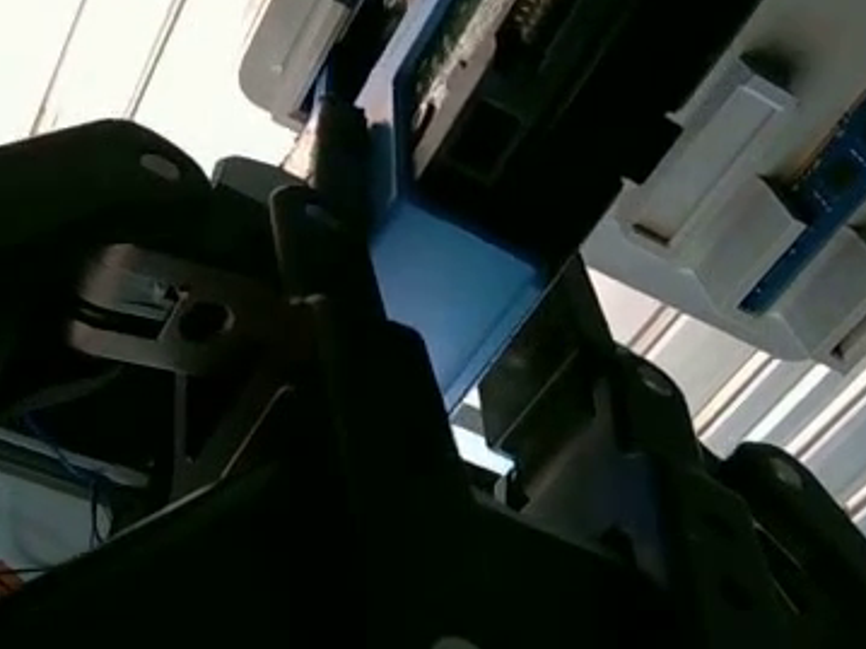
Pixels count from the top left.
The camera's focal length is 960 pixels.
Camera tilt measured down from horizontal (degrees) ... 54
